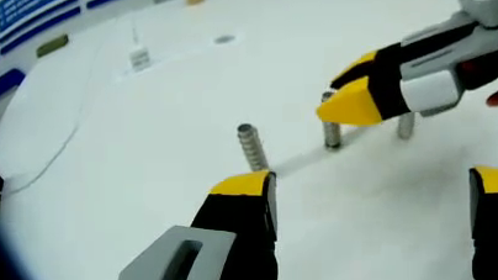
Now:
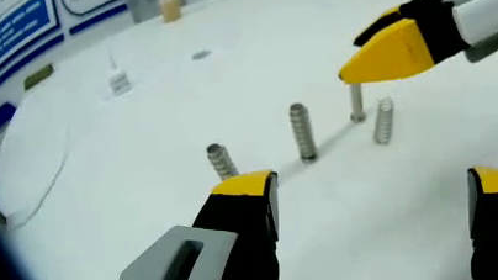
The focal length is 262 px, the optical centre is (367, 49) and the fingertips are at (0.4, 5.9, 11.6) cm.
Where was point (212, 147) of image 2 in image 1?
[243, 126]
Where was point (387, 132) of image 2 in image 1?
[410, 128]
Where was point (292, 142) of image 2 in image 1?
[319, 128]
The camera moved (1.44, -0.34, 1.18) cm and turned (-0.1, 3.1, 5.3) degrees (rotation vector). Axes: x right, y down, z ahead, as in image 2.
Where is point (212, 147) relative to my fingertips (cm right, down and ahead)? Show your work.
Match in image 1: (243, 126)
Lens distortion: too large to triangulate
Estimated depth: about 15.0 cm
Right of the camera: about -10.8 cm
Down from the camera: about 6.8 cm
Offset = (right, down, depth) - fingertips = (-10.8, 6.8, 15.0) - (0.4, 5.9, 11.6) = (-11.2, 0.9, 3.4) cm
Is that point where the fingertips would close? no
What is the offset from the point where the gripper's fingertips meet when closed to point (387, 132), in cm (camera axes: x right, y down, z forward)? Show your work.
Match in image 1: (410, 128)
Lens distortion: too large to triangulate
Estimated depth: about 23.5 cm
Right of the camera: about 1.8 cm
Down from the camera: about 7.8 cm
Offset = (right, down, depth) - fingertips = (1.8, 7.8, 23.5) - (0.4, 5.9, 11.6) = (1.4, 1.9, 11.9) cm
Is that point where the fingertips would close? no
